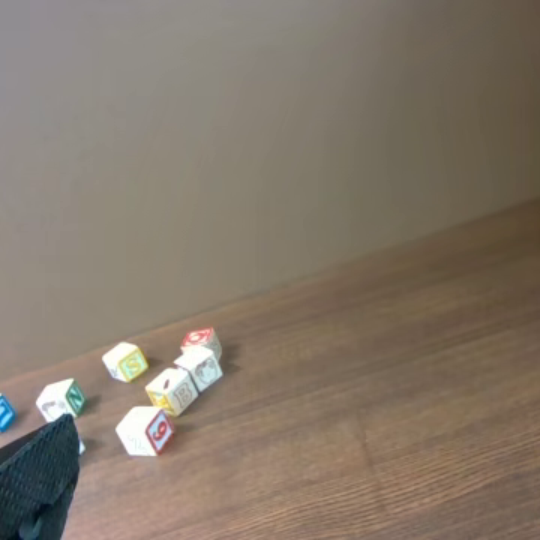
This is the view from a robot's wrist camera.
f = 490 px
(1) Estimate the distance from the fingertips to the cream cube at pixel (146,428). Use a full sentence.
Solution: From the fingertips, the distance to the cream cube at pixel (146,428) comes to 34.6 cm.
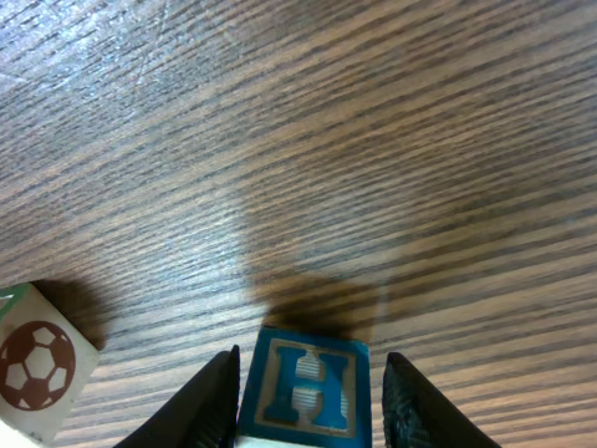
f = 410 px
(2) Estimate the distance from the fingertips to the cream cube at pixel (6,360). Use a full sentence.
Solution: From the fingertips, the distance to the cream cube at pixel (6,360) comes to 7.1 cm.
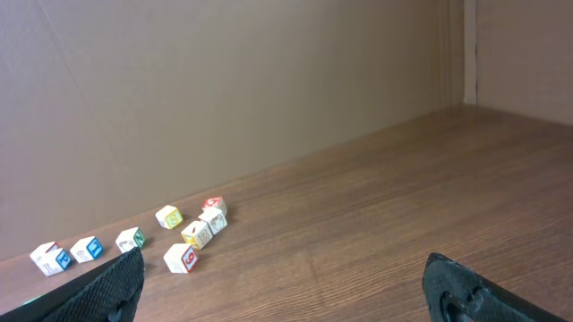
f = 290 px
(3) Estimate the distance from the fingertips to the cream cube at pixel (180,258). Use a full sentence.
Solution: From the fingertips, the distance to the cream cube at pixel (180,258) comes to 34.5 cm.
